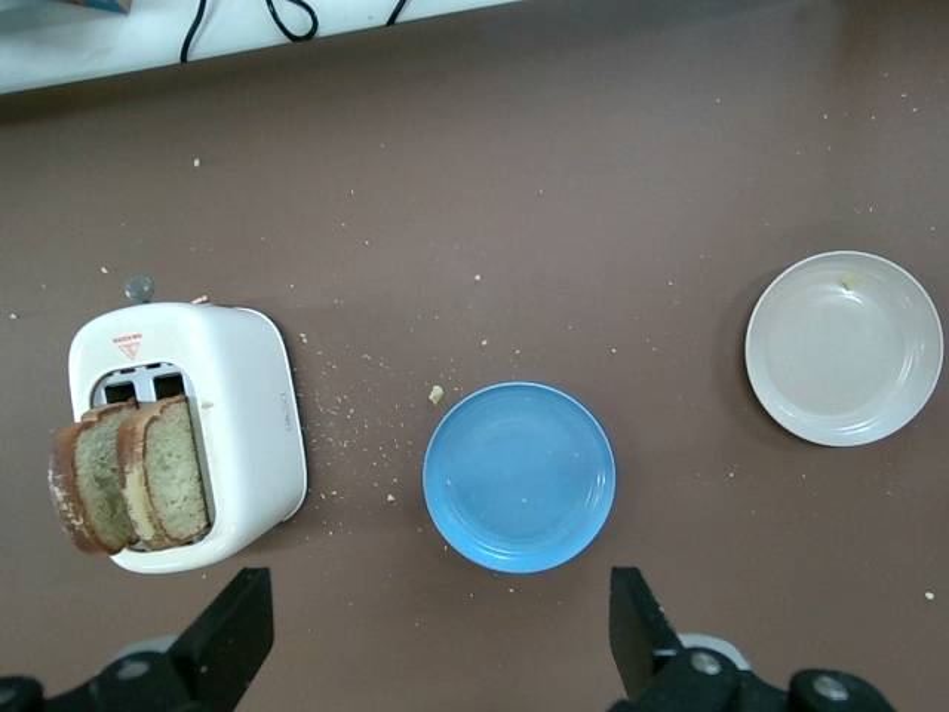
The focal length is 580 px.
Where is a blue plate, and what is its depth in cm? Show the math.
Position in the image: (519, 475)
Endpoints: (423, 477), (614, 477)
Size in pixels = 614 - 423 = 191 px
True size: about 19.7 cm
Distance = focal length * true size / size in pixels = 580 * 19.7 / 191 = 59.8 cm
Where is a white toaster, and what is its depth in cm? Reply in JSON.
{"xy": [150, 352], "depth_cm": 46.1}
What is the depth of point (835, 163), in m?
0.595
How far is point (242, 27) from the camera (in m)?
0.615
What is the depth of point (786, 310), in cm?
58.5
